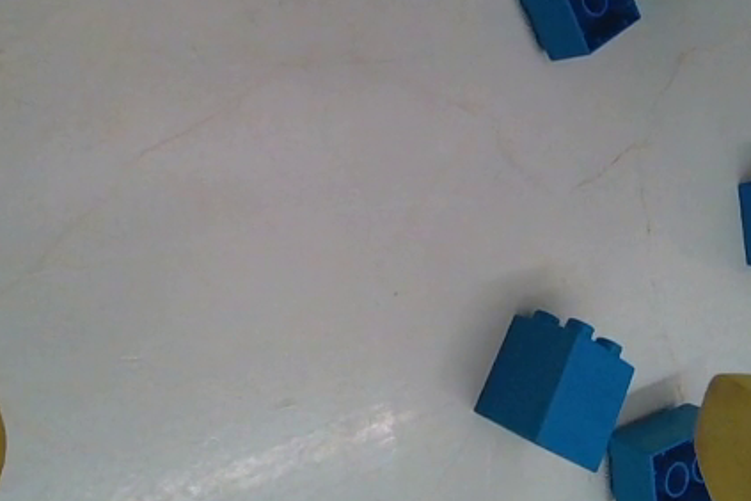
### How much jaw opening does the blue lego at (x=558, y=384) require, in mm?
about 43 mm

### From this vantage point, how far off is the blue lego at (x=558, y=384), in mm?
about 226 mm

